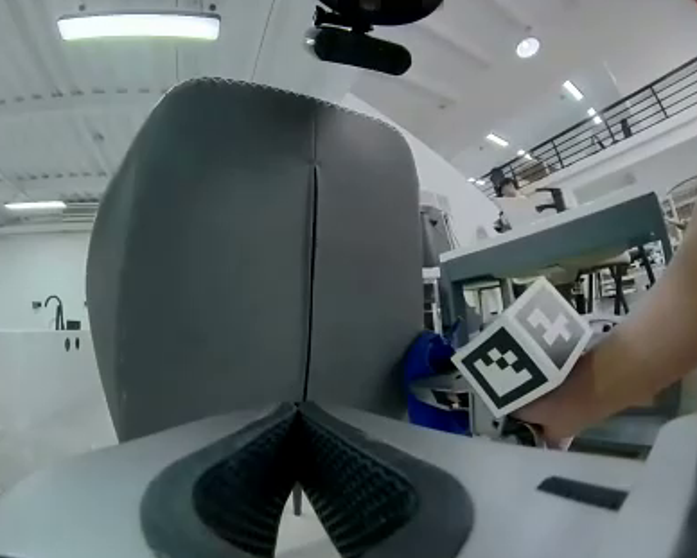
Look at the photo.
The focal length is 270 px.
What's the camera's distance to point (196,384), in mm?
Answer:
I'd estimate 203 millimetres.
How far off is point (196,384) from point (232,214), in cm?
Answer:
I get 15.2 centimetres.
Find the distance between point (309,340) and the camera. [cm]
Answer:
26.0 centimetres, roughly.
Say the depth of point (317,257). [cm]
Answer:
About 25.5 centimetres from the camera.
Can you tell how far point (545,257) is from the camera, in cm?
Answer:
It's roughly 68.2 centimetres from the lens.
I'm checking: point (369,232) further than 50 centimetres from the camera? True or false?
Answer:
False
